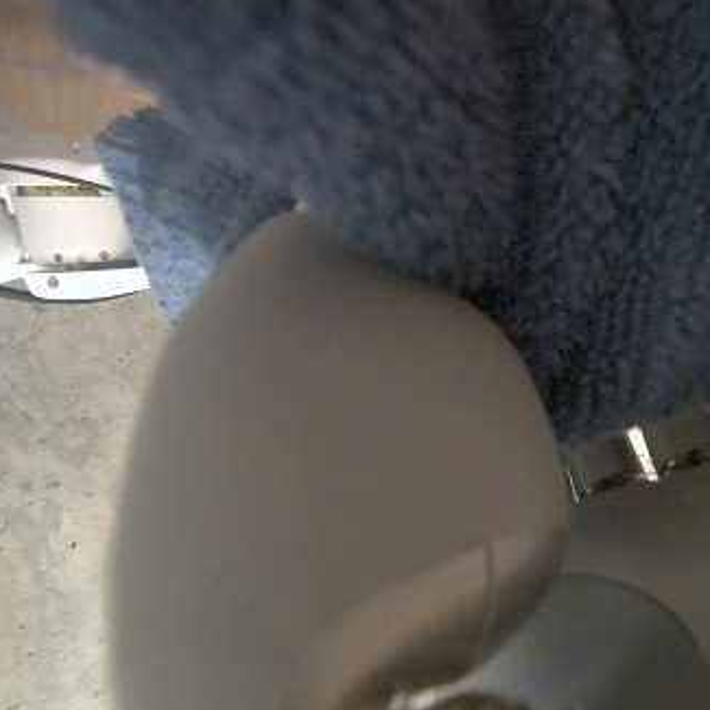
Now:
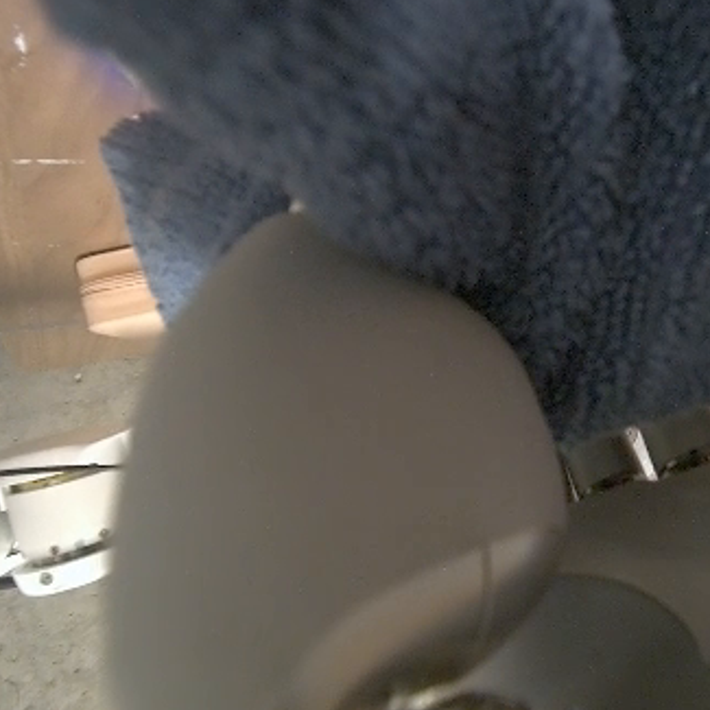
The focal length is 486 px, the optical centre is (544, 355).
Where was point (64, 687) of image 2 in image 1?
[72, 430]
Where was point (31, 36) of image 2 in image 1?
out of view
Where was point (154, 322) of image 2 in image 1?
hidden
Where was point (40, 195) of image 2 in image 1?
out of view
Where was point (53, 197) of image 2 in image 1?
out of view
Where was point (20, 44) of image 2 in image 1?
out of view
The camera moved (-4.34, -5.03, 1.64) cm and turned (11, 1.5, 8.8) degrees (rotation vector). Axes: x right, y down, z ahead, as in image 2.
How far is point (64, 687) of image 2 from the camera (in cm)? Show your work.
Match in image 1: (72, 430)
Lens distortion: small, but non-square pixels can throw off triangulation
Depth: about 54.6 cm
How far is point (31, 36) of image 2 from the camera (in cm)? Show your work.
Match in image 1: out of view, so can't triangulate
Depth: about 15.6 cm
